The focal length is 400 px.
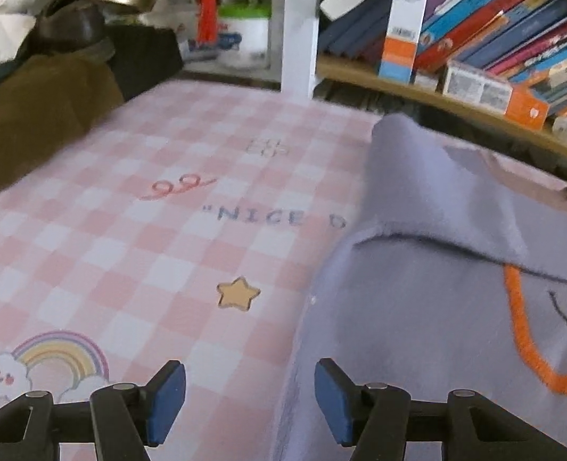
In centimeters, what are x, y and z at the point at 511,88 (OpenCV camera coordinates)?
(28.9, -18.5, 42.1)

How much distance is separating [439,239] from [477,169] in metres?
0.153

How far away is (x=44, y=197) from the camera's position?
0.298 meters

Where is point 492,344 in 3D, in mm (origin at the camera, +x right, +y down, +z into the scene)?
(126, 64, 207)

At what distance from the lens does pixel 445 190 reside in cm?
32.8

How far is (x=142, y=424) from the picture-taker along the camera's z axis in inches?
3.43

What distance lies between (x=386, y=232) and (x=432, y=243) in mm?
36

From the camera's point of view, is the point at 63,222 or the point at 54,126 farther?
the point at 54,126

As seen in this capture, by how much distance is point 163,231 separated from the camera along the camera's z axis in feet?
0.895

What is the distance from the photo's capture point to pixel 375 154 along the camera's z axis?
0.356m

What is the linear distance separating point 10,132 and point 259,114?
269 millimetres

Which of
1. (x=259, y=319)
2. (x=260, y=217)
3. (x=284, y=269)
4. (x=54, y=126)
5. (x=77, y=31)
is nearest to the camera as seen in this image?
(x=259, y=319)

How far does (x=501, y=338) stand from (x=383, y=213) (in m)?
0.125

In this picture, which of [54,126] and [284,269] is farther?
[54,126]

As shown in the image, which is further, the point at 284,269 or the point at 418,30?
the point at 418,30

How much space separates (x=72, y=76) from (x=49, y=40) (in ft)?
0.397

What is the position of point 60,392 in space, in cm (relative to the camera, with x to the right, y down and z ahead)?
(-11.5, 8.2, 17.0)

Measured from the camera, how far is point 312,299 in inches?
8.83

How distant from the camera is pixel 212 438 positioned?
16.3cm

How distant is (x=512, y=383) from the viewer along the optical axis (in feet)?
0.610

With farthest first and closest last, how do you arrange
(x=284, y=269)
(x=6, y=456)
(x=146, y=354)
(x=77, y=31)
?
(x=77, y=31), (x=284, y=269), (x=146, y=354), (x=6, y=456)

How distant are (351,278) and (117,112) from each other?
1.162 feet

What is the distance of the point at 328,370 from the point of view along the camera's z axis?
119 millimetres
